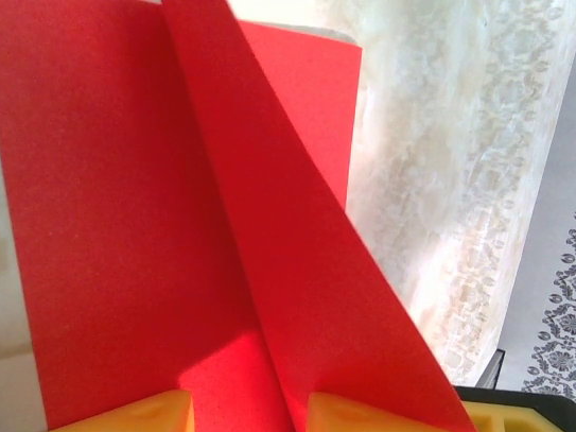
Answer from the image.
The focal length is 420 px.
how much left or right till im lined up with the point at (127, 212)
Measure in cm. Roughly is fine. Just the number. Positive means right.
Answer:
-2
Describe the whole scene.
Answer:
A flat red, paper-like surface fills much of the view, with a red strip or flap crossing diagonally over it. Yellow gripper fingers reach in along the bottom edge. To the right are a whitish, lacy-looking material and a grey surface with a dark ornamental pattern.
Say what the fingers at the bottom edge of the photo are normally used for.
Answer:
Gripping and holding objects.
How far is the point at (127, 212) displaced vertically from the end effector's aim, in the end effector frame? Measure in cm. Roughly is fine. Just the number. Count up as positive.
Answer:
5
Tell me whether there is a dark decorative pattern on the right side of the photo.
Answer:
Yes, there is a dark decorative pattern on the right side.
